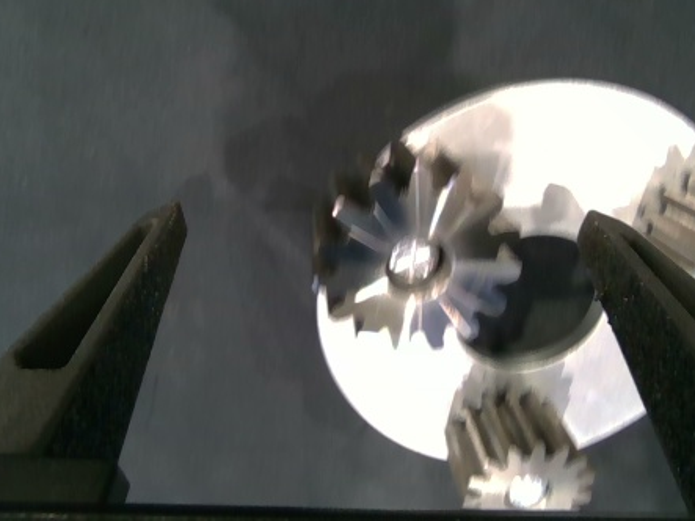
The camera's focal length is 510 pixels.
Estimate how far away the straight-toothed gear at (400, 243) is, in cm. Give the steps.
Real span ≈ 4.4 cm
Edge pixels: (328, 211), (494, 286)
Apparent span = sqrt((494 - 328)^2 + (286 - 211)^2) = 182 px
Distance = focal length * real span / apparent span = 510 * 4.4 / 182 = 12.3 cm
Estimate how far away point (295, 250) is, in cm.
16.0
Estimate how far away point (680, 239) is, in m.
0.137
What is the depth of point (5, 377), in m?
0.073
